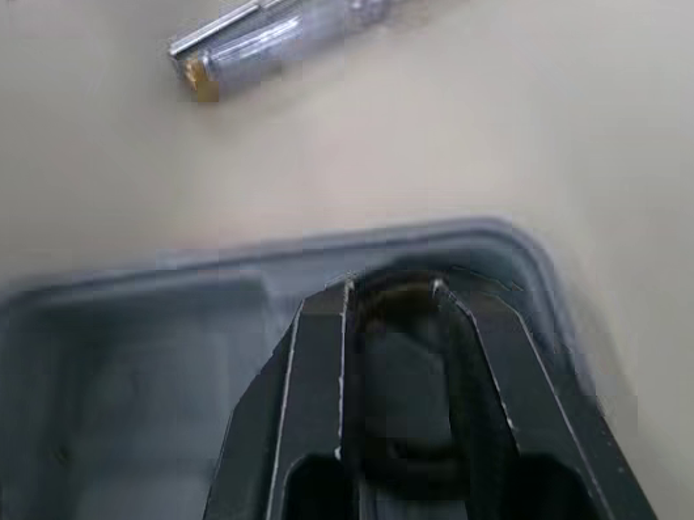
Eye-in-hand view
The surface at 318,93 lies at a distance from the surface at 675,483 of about 13.3cm.
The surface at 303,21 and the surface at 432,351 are 11.2cm apart.
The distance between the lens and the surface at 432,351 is 9.8cm.
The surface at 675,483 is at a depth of 9.5cm.
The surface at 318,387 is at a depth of 6.3cm.
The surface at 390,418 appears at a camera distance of 9.1cm.
